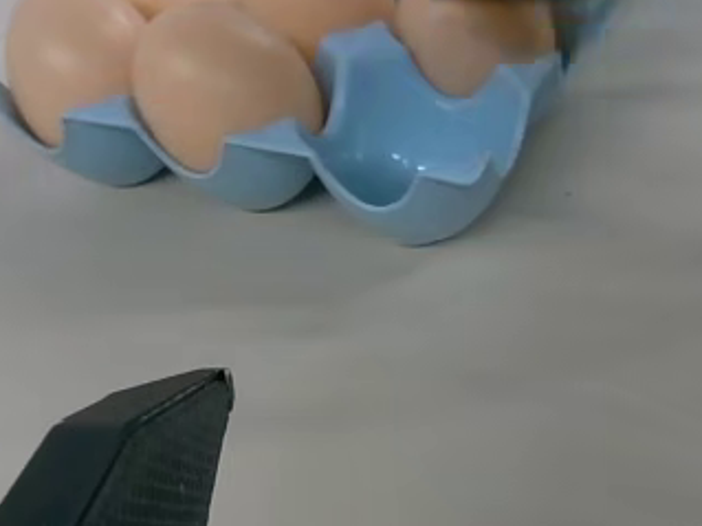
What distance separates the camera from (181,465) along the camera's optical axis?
0.09 meters

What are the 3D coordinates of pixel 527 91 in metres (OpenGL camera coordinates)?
(0.041, 0.040, -0.205)

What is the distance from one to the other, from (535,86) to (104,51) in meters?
0.11

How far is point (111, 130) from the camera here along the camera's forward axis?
0.23 m

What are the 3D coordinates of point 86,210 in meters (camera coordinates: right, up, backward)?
(-0.072, 0.014, -0.252)

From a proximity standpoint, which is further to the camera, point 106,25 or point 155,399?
point 106,25

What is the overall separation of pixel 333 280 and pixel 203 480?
0.12 metres

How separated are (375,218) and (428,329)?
0.092ft

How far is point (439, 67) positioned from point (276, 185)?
0.05 meters

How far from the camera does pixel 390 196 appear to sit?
0.21 m

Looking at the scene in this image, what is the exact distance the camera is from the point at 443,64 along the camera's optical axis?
22.6 cm

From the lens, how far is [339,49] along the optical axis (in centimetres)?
22.5

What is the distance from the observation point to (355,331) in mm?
193

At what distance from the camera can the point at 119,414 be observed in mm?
81

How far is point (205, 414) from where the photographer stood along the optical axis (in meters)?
0.10

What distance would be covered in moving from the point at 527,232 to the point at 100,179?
11.7 centimetres

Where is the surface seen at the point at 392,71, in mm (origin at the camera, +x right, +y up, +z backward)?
(11, 48, -224)

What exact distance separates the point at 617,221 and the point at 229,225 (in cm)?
10.0

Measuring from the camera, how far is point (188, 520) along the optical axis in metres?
0.09

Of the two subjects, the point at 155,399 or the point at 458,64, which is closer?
the point at 155,399
